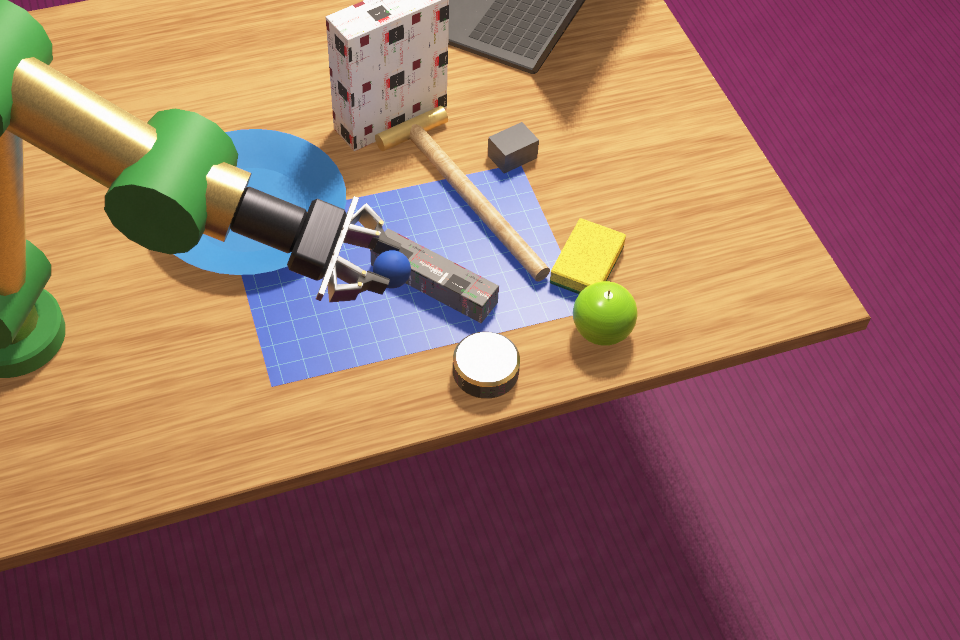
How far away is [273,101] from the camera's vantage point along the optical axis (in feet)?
6.433

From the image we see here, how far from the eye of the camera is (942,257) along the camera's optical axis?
9.336 feet

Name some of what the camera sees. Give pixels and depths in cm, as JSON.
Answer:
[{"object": "block", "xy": [513, 147], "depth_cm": 186.9}, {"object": "box", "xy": [386, 65], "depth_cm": 181.7}]

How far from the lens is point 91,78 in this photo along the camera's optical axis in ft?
6.482

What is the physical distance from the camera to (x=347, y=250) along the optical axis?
1.792m

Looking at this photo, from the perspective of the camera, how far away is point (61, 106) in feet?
4.177

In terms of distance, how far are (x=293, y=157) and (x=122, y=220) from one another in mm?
581

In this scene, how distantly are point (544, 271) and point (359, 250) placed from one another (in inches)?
10.04

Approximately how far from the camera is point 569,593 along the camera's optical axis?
233.9cm

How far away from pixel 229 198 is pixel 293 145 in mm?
586

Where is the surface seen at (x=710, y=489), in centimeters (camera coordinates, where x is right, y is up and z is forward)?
(43.5, -32.0, 247.8)

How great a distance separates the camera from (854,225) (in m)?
2.892

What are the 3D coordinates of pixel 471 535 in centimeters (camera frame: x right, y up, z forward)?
(-1.6, -39.4, 240.1)

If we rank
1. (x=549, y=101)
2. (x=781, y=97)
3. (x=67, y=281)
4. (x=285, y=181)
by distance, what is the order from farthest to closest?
1. (x=781, y=97)
2. (x=549, y=101)
3. (x=285, y=181)
4. (x=67, y=281)

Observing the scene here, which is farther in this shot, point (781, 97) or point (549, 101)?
point (781, 97)

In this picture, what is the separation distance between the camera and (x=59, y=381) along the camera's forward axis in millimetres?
1648

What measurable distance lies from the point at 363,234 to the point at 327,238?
43 mm
